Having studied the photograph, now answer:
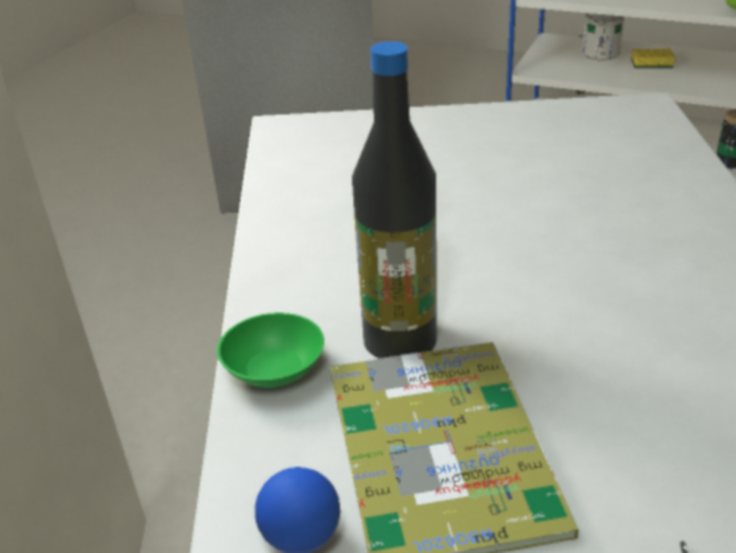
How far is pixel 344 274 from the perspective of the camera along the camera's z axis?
0.99 meters

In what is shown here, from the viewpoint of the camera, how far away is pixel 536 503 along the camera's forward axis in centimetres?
68.6

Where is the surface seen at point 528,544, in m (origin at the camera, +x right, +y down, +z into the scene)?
(0.126, 0.209, 0.665)

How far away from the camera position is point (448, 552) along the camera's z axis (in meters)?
0.65

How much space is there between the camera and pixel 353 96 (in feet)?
9.02

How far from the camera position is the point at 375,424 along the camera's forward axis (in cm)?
77.0

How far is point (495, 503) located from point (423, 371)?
0.572 ft

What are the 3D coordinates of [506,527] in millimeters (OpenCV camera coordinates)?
(109, 196, 668)

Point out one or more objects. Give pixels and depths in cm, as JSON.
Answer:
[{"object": "ball", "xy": [297, 511], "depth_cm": 63.4}, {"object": "book", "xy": [445, 459], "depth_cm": 73.1}, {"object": "bowl", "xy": [271, 348], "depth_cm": 87.9}, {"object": "bottle", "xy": [394, 219], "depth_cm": 76.5}]

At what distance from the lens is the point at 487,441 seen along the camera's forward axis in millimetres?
745

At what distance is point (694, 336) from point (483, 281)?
0.758 feet

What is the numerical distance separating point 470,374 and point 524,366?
2.36 inches

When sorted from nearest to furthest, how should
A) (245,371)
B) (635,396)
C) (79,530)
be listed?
1. (635,396)
2. (245,371)
3. (79,530)

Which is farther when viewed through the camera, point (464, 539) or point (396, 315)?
point (396, 315)

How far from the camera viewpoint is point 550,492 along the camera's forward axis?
0.69 meters

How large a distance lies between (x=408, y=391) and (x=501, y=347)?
4.78 inches

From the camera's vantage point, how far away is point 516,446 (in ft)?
2.42
